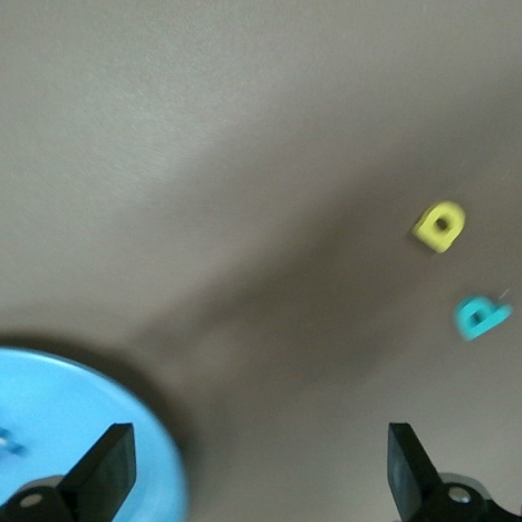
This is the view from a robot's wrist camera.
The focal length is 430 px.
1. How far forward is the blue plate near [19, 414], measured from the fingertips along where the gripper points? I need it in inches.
3.4 in
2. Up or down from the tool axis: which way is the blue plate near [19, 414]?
down
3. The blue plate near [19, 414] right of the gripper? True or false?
false
